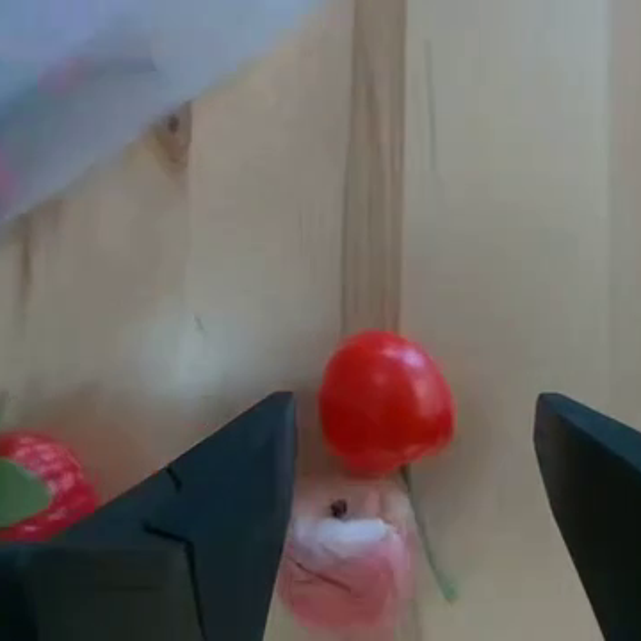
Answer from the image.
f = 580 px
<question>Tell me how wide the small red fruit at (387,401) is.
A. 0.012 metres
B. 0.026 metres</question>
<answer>B.</answer>
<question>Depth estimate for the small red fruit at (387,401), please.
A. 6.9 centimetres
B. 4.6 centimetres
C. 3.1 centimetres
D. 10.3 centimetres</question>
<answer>D.</answer>
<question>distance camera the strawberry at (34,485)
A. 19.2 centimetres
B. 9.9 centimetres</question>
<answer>B.</answer>
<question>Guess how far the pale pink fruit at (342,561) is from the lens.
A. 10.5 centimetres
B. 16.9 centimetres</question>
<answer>A.</answer>
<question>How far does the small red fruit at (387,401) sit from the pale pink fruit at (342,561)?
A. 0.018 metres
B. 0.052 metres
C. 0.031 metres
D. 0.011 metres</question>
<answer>C.</answer>
